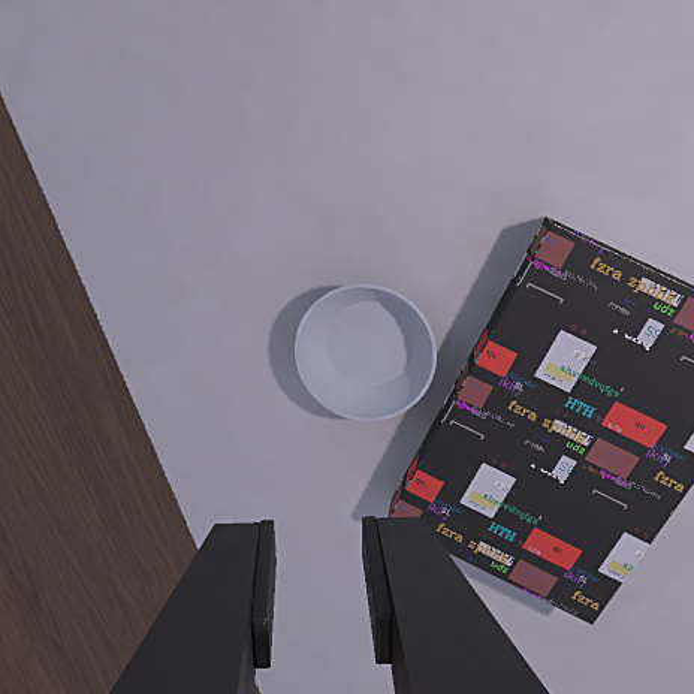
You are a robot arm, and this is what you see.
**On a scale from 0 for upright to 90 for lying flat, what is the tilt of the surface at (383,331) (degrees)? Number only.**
90

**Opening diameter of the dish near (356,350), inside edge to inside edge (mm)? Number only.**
82

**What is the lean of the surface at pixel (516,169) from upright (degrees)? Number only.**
90

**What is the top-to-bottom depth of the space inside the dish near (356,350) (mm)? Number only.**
22

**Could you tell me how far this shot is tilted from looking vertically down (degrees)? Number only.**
19

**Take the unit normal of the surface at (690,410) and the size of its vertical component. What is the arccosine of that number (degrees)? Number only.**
0

